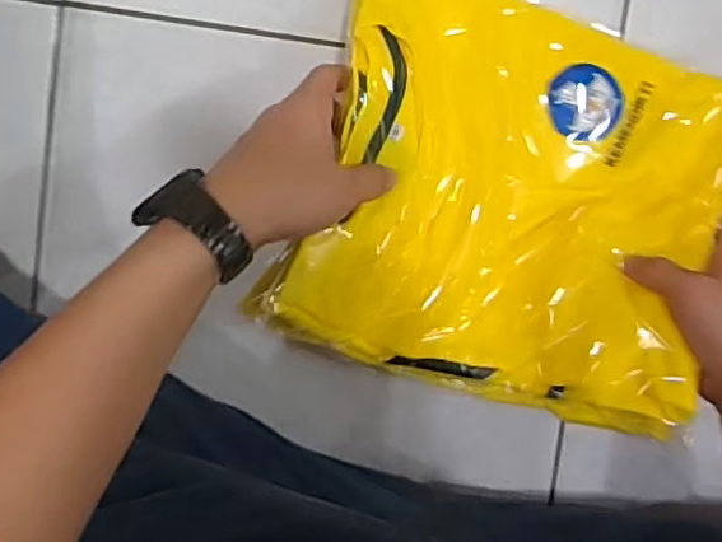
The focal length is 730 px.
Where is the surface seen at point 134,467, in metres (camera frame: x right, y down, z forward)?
(-0.123, 0.107, 0.446)

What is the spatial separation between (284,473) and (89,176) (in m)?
0.252

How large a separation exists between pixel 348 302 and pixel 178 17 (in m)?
0.238

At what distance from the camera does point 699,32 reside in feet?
1.751

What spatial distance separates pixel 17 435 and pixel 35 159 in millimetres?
250

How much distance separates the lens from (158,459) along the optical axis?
456 millimetres

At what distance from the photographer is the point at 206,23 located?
52.7 centimetres

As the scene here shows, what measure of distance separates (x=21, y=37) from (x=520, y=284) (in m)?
0.381

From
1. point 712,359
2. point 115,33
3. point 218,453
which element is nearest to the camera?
point 712,359

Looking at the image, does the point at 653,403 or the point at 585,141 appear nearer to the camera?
the point at 653,403

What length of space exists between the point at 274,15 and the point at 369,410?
0.304m

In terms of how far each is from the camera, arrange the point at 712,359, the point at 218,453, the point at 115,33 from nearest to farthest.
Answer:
1. the point at 712,359
2. the point at 218,453
3. the point at 115,33

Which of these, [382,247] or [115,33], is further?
[115,33]

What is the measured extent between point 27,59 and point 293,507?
1.148 ft

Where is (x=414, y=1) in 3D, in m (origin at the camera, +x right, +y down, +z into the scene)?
(0.036, -0.185, 0.488)

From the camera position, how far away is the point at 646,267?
46.6cm

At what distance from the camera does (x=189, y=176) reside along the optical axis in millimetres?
404

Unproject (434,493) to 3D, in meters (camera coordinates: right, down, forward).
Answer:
(0.056, 0.160, 0.552)

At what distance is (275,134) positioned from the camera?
0.420 meters

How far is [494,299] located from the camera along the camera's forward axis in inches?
19.46

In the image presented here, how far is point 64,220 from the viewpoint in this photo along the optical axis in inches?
21.96

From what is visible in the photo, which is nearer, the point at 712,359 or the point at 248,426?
the point at 712,359

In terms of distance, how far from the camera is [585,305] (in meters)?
0.467
